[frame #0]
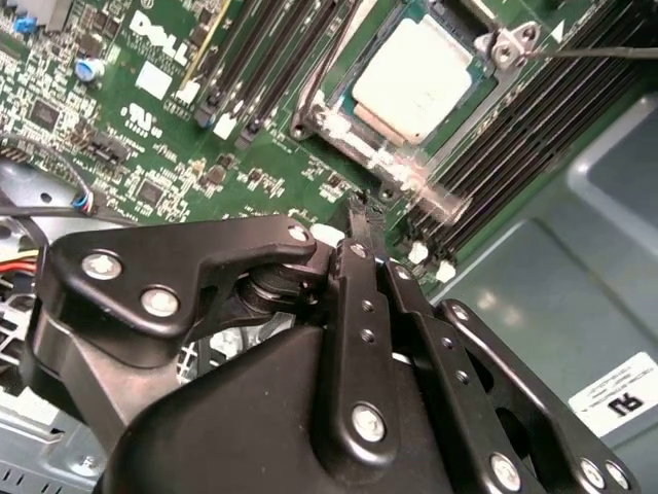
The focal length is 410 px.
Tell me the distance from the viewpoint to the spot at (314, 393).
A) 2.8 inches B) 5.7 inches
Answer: A
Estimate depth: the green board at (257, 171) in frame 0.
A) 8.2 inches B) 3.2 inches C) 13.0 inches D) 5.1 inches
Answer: A
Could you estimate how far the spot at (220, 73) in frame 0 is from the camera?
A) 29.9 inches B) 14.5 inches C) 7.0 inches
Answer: C
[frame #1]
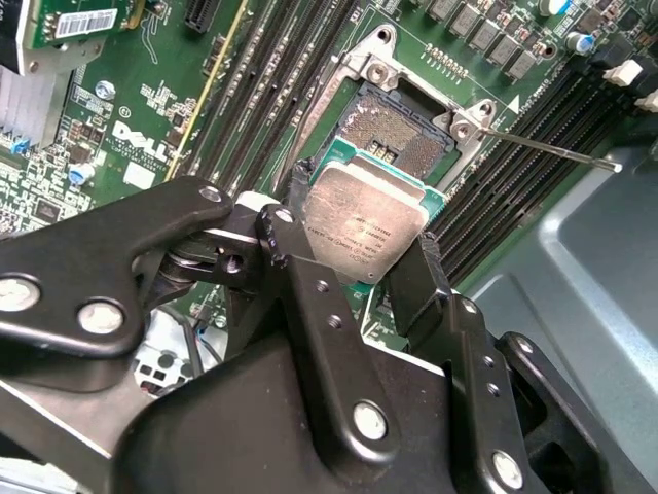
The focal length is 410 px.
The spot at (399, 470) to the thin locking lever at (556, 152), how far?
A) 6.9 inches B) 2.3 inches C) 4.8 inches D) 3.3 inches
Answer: C
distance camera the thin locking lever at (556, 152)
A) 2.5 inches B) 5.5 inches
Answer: B
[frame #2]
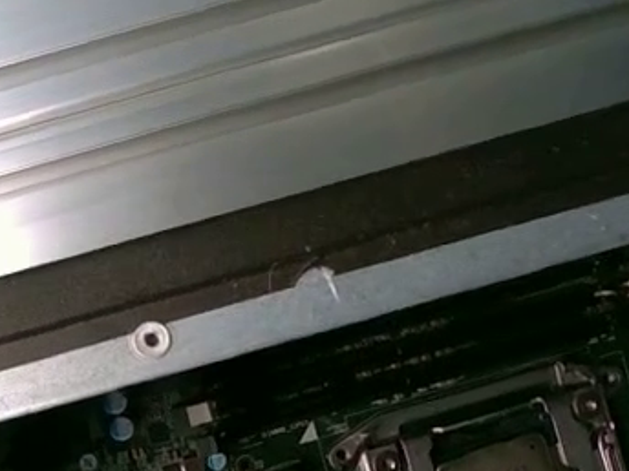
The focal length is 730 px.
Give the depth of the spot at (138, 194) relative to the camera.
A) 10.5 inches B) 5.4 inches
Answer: A
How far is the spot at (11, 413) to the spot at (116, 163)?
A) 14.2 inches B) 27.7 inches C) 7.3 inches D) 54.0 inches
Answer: C
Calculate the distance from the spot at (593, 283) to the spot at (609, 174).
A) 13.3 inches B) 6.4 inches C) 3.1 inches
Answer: B
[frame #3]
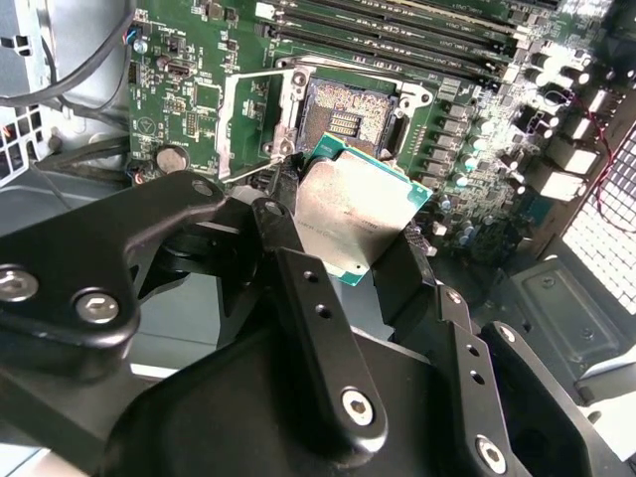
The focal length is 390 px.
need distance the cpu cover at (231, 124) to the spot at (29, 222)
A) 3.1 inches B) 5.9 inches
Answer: B
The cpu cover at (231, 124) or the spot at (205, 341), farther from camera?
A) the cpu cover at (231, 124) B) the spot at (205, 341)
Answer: B
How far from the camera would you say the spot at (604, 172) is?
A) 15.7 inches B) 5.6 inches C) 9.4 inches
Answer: C
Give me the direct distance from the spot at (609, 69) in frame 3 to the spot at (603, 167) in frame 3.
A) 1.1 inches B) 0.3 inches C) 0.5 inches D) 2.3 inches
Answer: D
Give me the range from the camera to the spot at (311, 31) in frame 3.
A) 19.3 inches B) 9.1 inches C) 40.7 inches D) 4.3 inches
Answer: B
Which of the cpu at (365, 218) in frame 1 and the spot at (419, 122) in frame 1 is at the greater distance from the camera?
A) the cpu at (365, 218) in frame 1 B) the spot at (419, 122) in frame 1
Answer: B
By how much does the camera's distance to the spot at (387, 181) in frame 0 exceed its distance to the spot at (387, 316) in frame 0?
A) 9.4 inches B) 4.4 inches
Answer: B
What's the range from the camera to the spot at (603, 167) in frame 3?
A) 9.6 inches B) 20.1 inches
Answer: A
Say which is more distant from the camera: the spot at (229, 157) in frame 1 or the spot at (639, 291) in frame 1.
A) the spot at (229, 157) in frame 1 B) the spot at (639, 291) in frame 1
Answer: A
